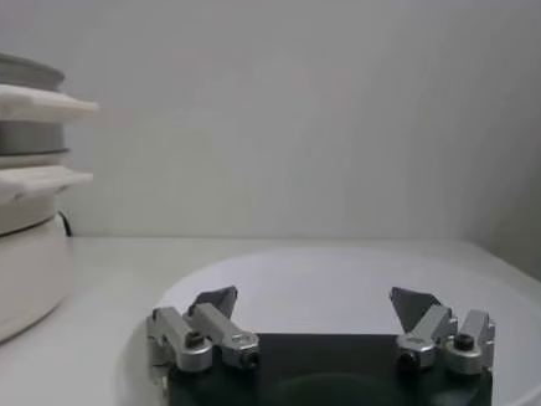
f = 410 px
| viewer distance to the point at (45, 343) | 34.2 cm |
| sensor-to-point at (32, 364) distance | 31.2 cm |
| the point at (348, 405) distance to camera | 12.4 cm |
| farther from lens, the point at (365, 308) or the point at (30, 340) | The point at (365, 308) |
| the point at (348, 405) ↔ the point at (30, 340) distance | 31.8 cm |
